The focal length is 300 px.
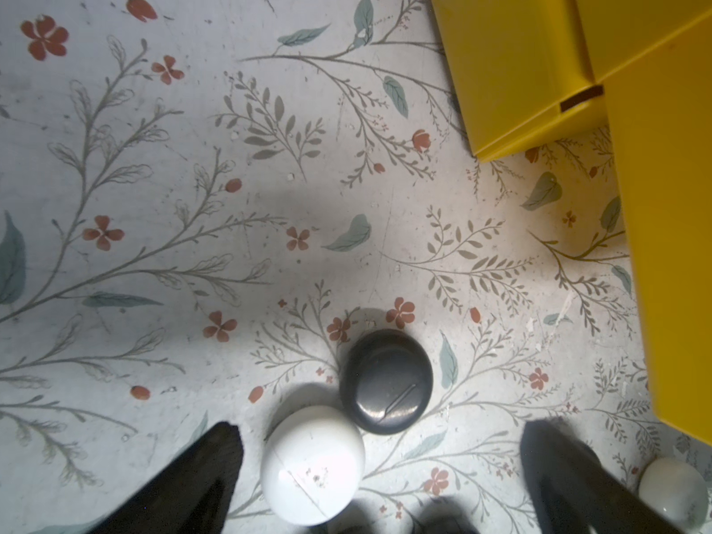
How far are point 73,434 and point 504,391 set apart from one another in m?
0.219

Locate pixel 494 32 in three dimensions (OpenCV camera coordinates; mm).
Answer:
(61, -95, 126)

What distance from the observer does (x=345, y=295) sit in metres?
0.161

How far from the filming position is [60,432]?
13.7 cm

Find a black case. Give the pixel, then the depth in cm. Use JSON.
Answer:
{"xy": [386, 381], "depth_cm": 14.5}

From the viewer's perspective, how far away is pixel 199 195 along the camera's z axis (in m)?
0.147

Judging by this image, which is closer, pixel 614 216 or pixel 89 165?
pixel 89 165

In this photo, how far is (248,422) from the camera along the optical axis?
15.2 centimetres

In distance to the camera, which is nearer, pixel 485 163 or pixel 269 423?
pixel 269 423

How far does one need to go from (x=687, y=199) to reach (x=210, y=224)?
0.594 feet

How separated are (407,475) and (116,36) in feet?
0.816

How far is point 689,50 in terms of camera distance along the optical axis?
73 millimetres

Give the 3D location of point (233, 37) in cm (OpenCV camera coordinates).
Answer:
(-5.9, -10.5, 15.0)

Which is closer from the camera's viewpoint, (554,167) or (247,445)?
(247,445)

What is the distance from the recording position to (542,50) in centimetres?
10.7

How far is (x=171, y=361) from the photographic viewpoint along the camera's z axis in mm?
145

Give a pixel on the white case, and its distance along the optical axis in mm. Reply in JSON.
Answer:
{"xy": [311, 464], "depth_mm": 137}

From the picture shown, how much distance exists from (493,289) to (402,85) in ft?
0.407

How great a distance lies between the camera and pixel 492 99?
0.457 feet
